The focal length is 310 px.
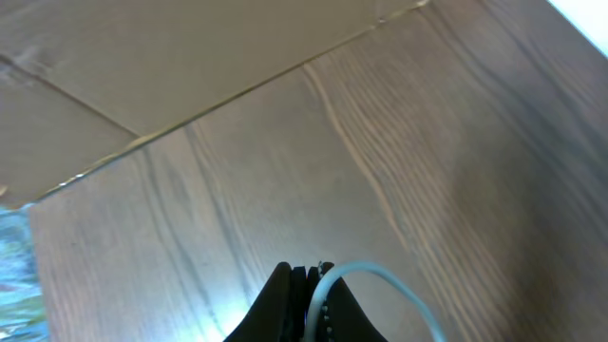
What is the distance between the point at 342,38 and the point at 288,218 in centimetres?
27.2

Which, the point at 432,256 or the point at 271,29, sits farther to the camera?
the point at 271,29

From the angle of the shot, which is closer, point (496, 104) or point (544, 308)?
point (544, 308)

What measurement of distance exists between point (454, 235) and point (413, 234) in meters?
0.046

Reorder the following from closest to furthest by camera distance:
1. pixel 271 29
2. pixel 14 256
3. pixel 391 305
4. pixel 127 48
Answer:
pixel 127 48
pixel 391 305
pixel 271 29
pixel 14 256

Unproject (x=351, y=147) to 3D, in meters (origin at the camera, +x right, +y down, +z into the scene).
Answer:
(0.059, -0.031, 0.409)

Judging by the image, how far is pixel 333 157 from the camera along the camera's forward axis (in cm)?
40.8

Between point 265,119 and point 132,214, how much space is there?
0.226m

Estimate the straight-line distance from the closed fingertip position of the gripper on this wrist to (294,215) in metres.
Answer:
0.299

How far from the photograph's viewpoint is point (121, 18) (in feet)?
0.941

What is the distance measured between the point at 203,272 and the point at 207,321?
0.190 feet

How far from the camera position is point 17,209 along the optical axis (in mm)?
454

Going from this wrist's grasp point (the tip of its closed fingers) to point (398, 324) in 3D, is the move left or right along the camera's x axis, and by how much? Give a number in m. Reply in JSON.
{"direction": "right", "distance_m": 0.103}

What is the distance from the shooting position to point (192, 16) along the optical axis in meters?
0.317

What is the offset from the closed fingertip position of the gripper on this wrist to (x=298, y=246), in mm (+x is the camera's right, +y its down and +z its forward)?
(-8, 59, 285)

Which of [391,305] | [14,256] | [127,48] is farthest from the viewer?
[14,256]

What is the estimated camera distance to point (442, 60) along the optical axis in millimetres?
428

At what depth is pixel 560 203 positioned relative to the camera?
354mm

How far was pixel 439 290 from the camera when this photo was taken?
345 millimetres

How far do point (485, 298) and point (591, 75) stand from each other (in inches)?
12.51

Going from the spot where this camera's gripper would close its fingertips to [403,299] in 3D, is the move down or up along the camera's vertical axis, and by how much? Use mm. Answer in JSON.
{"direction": "down", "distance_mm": 112}

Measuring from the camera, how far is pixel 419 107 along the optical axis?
0.412 metres

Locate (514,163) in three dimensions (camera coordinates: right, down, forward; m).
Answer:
(0.254, -0.009, 0.374)

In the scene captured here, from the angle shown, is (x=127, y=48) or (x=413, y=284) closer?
(x=127, y=48)

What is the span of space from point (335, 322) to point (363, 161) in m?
0.349

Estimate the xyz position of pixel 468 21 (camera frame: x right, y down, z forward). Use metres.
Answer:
(0.234, -0.216, 0.441)

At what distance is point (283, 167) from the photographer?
41.4cm
